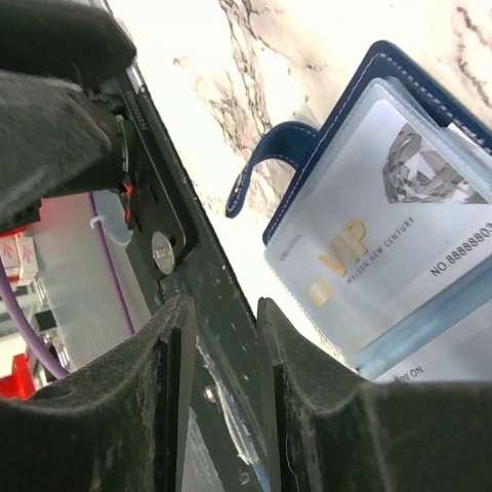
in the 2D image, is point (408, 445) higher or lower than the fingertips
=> Point (408, 445) is lower in the 2D image.
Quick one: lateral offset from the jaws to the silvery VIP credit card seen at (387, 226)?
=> 5.3 centimetres right, more or less.
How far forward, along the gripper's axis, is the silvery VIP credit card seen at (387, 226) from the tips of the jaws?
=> Roughly 1.7 centimetres.
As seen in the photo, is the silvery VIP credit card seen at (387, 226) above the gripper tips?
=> Yes.
